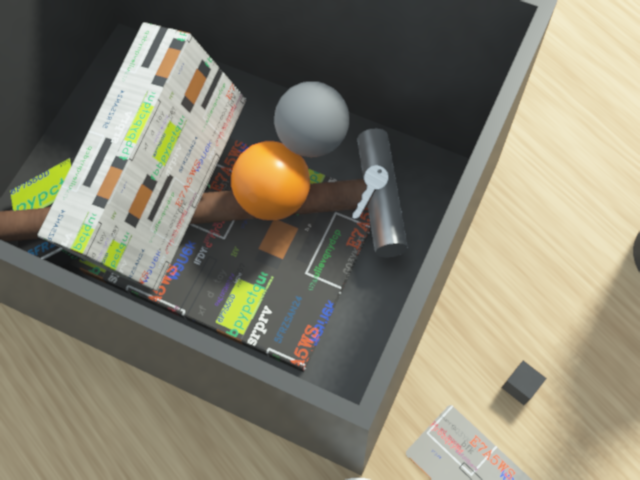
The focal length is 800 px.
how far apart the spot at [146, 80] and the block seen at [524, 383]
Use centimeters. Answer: 35.9 centimeters
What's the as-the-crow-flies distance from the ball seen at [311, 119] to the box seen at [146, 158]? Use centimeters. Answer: 12.1 centimeters
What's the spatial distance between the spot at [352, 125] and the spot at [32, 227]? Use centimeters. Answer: 29.2 centimeters
